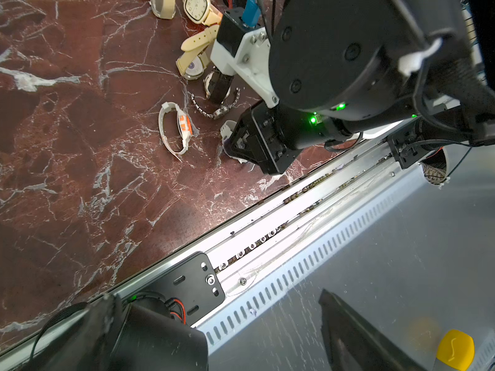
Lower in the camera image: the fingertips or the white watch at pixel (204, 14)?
The fingertips.

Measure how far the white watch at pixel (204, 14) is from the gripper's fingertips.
About 323 millimeters.

